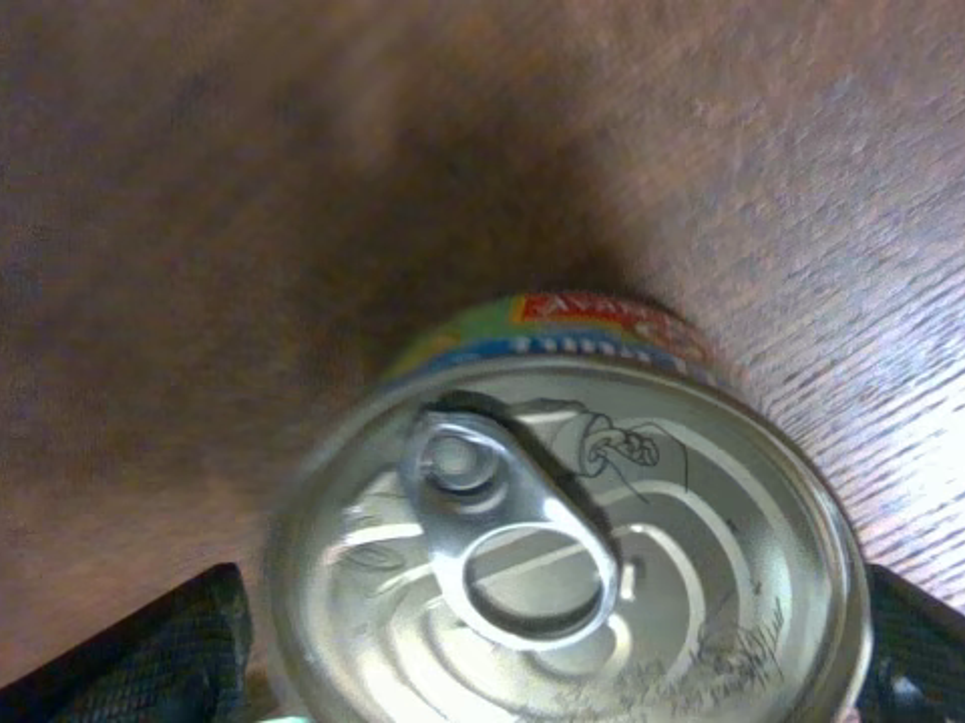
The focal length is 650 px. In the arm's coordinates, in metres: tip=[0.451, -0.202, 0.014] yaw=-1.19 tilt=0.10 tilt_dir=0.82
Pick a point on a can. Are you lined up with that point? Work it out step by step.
Can: at (557, 501)
Spot straight below the gripper: (549, 598)
Error right in the image ~ 0.002 m
Error up in the image ~ 0.024 m
Image right, in the arm's axes = (cos(yaw), sin(yaw)) = (cos(-1.19), sin(-1.19)) = (0.372, -0.928)
Image up, in the arm's axes = (-sin(yaw), cos(yaw)) = (0.928, 0.372)
Move = error right * image right + error up * image up = 0.002 * (0.372, -0.928) + 0.024 * (0.928, 0.372) = (0.023, 0.007) m
New position = tip + move = (0.451, -0.202) + (0.023, 0.007) = (0.474, -0.195) m
Length of the move = sqrt(0.023**2 + 0.007**2) = 0.024 m
Lined up (within 0.02 m)? 0.024 >= 0.02, so no
